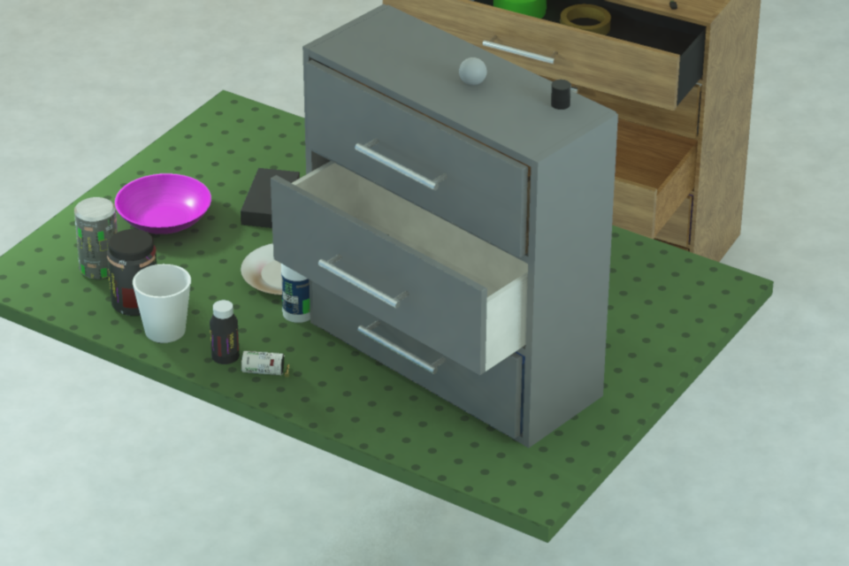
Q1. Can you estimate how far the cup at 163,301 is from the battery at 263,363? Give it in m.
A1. 0.2

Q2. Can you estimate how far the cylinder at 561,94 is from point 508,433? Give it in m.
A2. 0.5

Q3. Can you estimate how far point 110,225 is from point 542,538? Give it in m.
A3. 0.9

